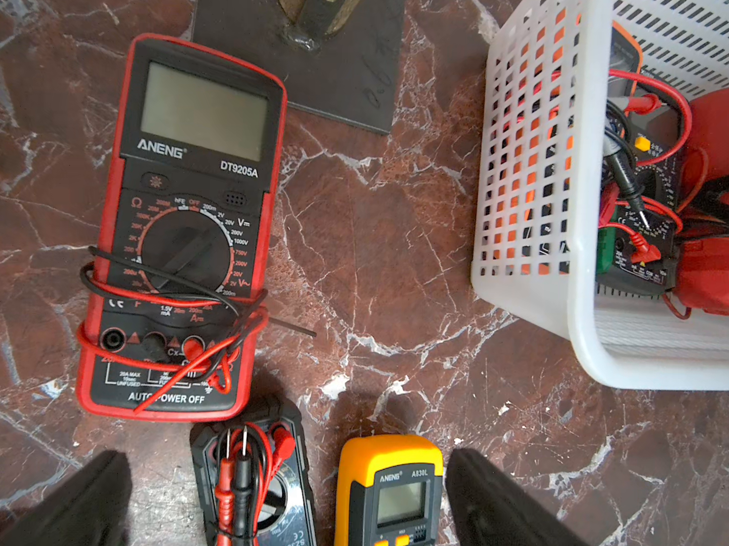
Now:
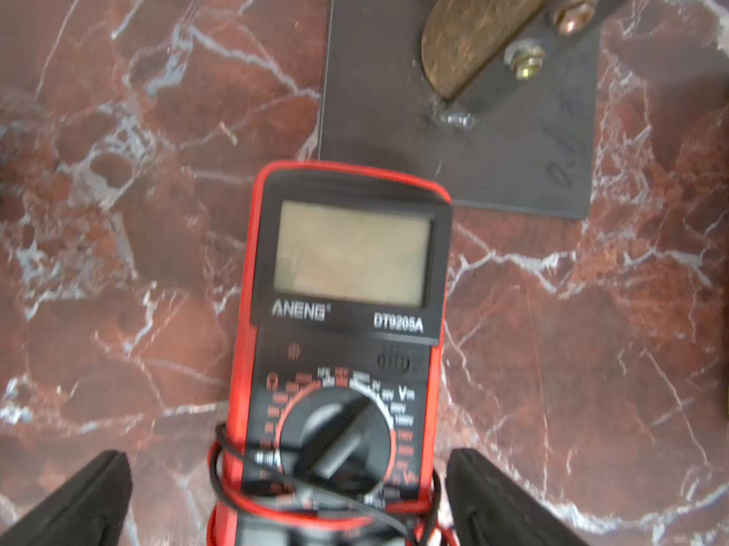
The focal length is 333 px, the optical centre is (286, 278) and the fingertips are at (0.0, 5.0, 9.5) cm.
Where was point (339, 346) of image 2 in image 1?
[192, 181]
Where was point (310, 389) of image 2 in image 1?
[168, 211]
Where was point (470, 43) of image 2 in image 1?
out of view
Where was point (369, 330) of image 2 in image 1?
[217, 172]
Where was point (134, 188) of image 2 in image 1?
[15, 44]
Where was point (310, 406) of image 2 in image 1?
[167, 224]
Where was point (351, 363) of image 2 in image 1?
[201, 196]
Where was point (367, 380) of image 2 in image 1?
[214, 211]
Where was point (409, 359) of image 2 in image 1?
[246, 198]
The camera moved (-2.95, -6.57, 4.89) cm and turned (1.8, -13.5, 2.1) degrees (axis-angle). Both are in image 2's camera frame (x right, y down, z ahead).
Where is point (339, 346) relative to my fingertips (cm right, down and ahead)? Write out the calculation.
Same point in image 1: (192, 181)
Lens distortion: small, but non-square pixels can throw off triangulation
Depth ≈ 13.3 cm
Right of the camera ≈ 2.1 cm
Down from the camera ≈ 2.5 cm
From the fingertips = (right, down, depth) − fingertips = (2.1, 2.5, 13.3) − (0.0, 5.0, 9.5) = (2.1, -2.5, 3.8) cm
If I closed now, would that point be between the fingertips? no
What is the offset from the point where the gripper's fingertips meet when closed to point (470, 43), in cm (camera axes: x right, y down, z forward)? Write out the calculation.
Same point in image 1: out of view, so can't triangulate
Depth ≈ 13.5 cm
Right of the camera ≈ 7.5 cm
Down from the camera ≈ -9.0 cm
From the fingertips = (right, down, depth) − fingertips = (7.5, -9.0, 13.5) − (0.0, 5.0, 9.5) = (7.5, -14.0, 4.0) cm
If I closed now, would that point be between the fingertips? no
